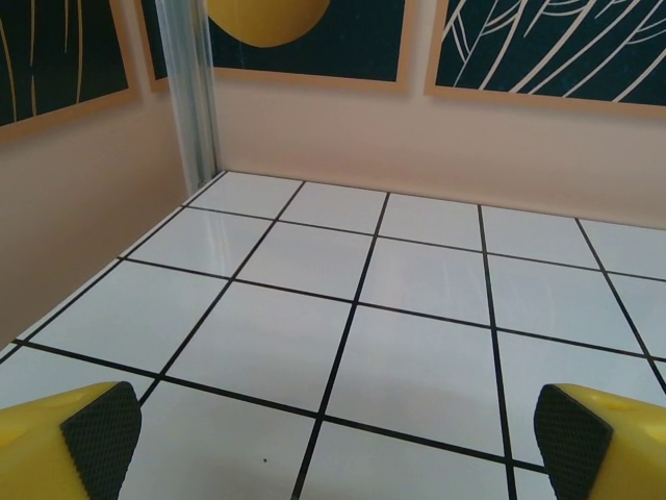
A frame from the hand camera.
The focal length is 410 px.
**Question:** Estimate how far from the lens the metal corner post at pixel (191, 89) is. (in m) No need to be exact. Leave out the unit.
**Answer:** 0.47

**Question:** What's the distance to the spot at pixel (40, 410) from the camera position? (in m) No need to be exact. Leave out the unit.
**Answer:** 0.08

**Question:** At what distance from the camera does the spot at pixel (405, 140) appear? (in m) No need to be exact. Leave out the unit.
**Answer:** 0.47

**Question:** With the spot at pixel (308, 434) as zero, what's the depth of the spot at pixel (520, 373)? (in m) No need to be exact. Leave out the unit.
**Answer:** 0.04

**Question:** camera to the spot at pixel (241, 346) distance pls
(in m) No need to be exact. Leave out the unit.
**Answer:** 0.27

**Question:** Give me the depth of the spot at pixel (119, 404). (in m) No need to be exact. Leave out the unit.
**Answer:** 0.09

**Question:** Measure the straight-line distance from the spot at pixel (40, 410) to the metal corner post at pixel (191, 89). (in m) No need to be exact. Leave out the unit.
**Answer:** 0.46

